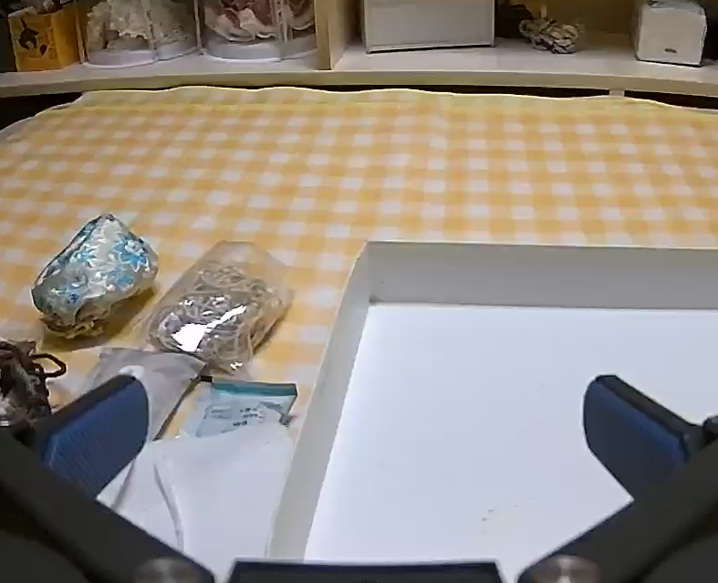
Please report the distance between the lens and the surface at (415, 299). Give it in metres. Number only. 0.486
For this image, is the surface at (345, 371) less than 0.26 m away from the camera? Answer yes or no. no
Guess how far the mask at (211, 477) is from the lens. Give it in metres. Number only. 0.351
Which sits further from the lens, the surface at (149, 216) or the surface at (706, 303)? surface at (149, 216)
